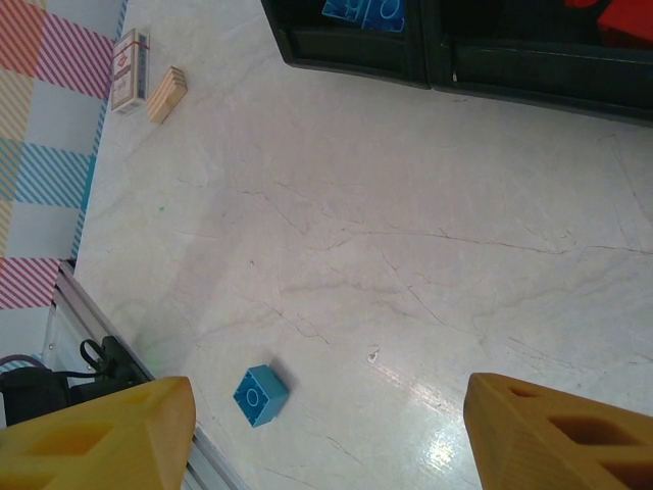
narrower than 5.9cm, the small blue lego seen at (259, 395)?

yep

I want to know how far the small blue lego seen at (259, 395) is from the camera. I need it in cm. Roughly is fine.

Seen from the camera, the small blue lego seen at (259, 395) lies at a depth of 30cm.

